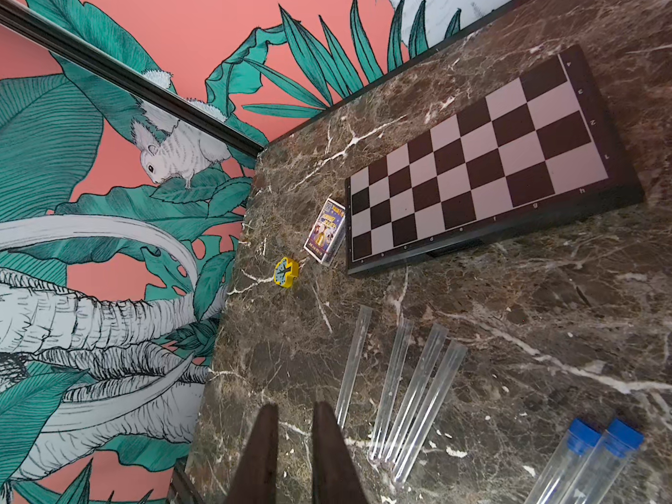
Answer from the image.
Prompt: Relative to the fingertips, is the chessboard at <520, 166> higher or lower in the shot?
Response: higher

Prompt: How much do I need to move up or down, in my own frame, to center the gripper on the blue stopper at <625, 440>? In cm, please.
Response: 12.2 down

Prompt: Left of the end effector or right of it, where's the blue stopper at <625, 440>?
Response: right

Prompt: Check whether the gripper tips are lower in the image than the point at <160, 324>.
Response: yes

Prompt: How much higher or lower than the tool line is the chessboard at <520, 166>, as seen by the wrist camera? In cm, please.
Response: 0.6 up

